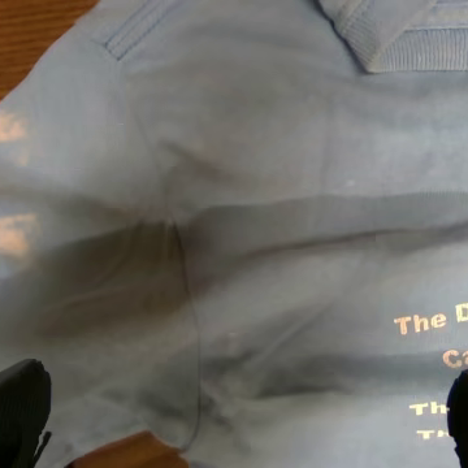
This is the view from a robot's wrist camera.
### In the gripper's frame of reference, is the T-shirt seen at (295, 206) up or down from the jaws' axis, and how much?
Up 4 mm.

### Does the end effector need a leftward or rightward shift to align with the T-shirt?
Right.

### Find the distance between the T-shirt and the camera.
Approximately 181 mm.

